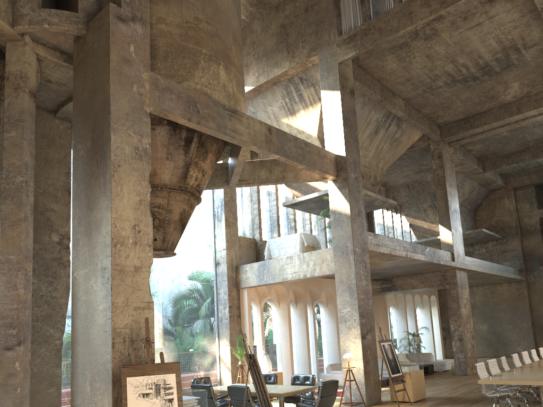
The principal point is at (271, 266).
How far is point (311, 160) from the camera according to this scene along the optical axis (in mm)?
11169

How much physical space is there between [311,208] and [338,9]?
20.4ft

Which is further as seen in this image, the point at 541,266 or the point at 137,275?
the point at 541,266

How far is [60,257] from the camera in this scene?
9035 mm

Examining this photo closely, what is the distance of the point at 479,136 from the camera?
17.7 m

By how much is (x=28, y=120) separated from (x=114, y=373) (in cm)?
400

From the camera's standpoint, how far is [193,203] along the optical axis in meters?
10.1

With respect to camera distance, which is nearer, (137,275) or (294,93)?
(137,275)

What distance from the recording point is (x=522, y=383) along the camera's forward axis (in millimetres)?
8133

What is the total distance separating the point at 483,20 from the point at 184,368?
44.0m

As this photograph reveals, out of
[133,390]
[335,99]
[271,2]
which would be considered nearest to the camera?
[133,390]

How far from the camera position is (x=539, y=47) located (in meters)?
13.1

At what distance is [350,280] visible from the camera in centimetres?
1153

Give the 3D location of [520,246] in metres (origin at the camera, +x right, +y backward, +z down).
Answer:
(12.87, -24.05, -1.05)

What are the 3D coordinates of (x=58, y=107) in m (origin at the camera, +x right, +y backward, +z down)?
(-4.18, -9.12, -3.12)

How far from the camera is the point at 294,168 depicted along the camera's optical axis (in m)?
12.1

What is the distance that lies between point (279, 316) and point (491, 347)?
1436 cm

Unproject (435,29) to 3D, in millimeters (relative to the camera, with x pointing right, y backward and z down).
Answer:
(4238, -12035, -6112)

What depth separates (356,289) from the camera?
11400 mm

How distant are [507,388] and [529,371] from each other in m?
0.88

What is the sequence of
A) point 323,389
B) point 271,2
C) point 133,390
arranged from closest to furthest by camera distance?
point 133,390
point 323,389
point 271,2

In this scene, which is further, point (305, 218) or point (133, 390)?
point (305, 218)

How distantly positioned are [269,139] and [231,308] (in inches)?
240
